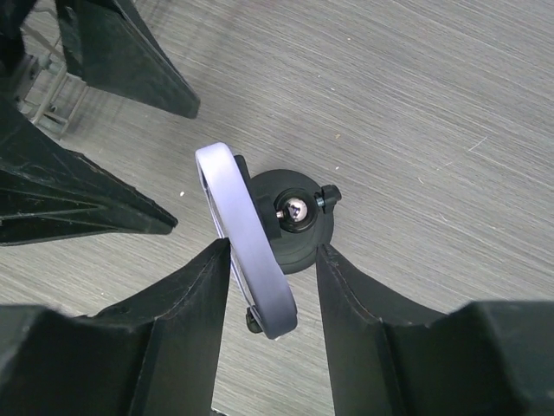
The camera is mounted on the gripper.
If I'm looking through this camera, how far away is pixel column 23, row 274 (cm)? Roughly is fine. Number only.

36

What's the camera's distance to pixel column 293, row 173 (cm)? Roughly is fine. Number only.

37

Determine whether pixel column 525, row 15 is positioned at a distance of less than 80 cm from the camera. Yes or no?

Yes

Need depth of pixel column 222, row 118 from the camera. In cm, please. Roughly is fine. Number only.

38

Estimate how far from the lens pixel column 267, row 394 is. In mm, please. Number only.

356

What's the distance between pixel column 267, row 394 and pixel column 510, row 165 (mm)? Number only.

372

